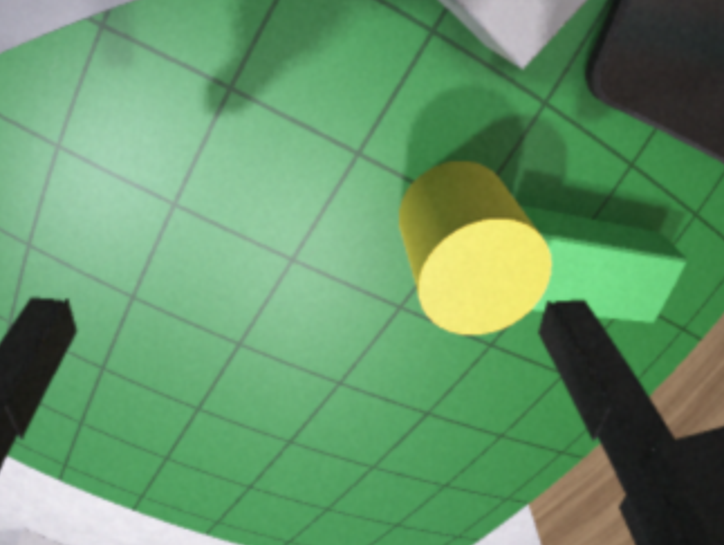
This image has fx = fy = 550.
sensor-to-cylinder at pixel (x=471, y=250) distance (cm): 14.1
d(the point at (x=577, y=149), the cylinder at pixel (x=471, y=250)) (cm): 6.2
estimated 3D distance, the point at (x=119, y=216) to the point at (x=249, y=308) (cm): 5.6
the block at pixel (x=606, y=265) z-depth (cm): 17.1
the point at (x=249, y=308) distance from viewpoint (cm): 19.4
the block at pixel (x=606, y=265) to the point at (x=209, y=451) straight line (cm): 18.5
